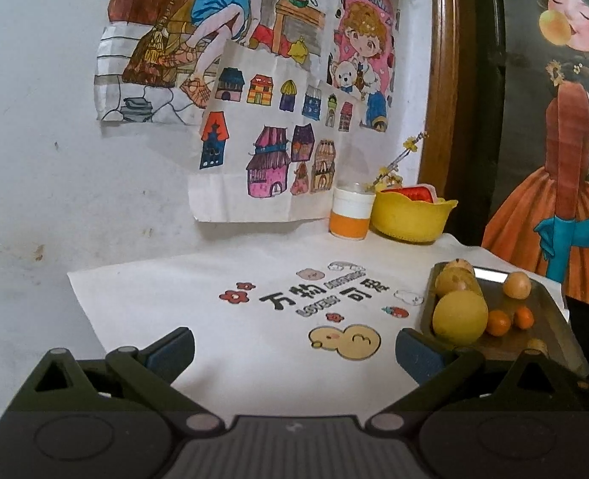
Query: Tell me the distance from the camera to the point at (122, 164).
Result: 32.8 centimetres
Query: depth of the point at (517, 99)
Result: 70.6 centimetres
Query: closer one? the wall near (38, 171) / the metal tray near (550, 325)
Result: The wall
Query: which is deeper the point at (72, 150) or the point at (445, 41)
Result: The point at (445, 41)
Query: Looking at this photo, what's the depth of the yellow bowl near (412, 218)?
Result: 60.3 centimetres
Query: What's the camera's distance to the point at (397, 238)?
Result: 64.5 centimetres
